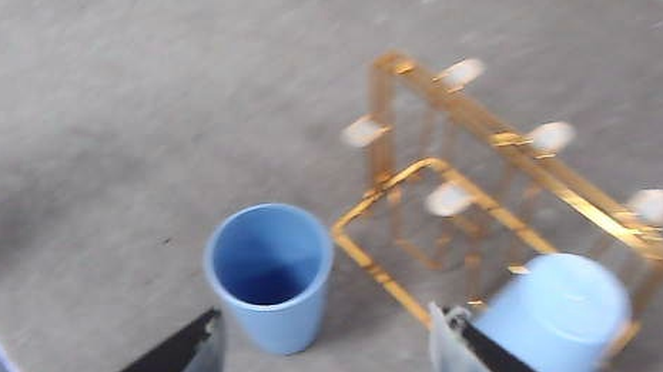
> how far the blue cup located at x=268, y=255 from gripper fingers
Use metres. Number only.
0.358
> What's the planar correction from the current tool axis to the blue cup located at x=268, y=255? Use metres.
0.053 to the left, then 0.143 down
